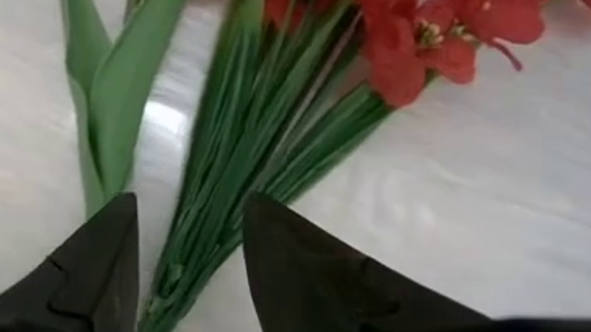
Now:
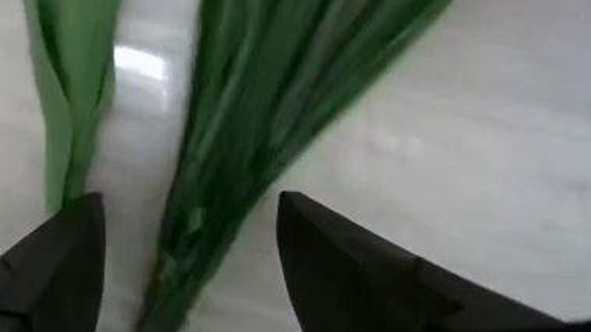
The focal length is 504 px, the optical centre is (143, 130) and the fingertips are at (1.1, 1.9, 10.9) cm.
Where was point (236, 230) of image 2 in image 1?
[207, 278]
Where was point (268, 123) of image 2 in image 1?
[230, 214]
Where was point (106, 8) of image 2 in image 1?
[129, 125]
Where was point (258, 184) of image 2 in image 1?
[221, 251]
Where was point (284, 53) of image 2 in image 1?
[243, 168]
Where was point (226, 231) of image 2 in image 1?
[199, 280]
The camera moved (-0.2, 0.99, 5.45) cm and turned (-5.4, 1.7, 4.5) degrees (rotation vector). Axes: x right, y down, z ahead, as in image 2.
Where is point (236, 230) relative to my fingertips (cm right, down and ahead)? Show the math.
Same point in image 1: (207, 278)
Lens distortion: small
Corrected for the turn = (207, 278) rotated by (5.4, -1.7, -4.5) degrees = (200, 223)
Disparity in x = 200 - 236 = -36 px
Pixels from centre = 200 - 143 = 57 px
Depth = (focal length * move right - pixels from centre * move ahead) / disparity = (504 * (-0.2) - 57 * 5.45) / (-36) = (-100.8 - 310.65) / (-36) = -411.45 / (-36) = 11.4 cm
Right of the camera = (x - centre x) * depth / focal length = (236 - 143) * 11.4 / 504 = 2.1 cm
Down from the camera = (y - centre y) * depth / focal length = (230 - 130) * 11.4 / 504 = 2.3 cm
From the fingertips = (right, down, depth) - fingertips = (2.1, 2.3, 11.4) - (1.1, 1.9, 10.9) = (1.0, 0.4, 0.5) cm
Between the fingers? yes
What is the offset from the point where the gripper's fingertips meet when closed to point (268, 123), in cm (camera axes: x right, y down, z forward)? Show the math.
Same point in image 1: (230, 214)
Lens distortion: small
Corrected for the turn = (230, 214) rotated by (5.4, -1.7, -4.5) degrees = (218, 159)
Disparity in x = 218 - 268 = -50 px
Pixels from centre = 218 - 143 = 75 px
Depth = (focal length * move right - pixels from centre * move ahead) / disparity = (504 * (-0.2) - 75 * 5.45) / (-50) = (-100.8 - 408.75) / (-50) = -509.55 / (-50) = 10.2 cm
Right of the camera = (x - centre x) * depth / focal length = (268 - 143) * 10.2 / 504 = 2.5 cm
Down from the camera = (y - centre y) * depth / focal length = (123 - 130) * 10.2 / 504 = -0.1 cm
From the fingertips = (right, down, depth) - fingertips = (2.5, -0.1, 10.2) - (1.1, 1.9, 10.9) = (1.4, -2.0, -0.7) cm
Between the fingers? no
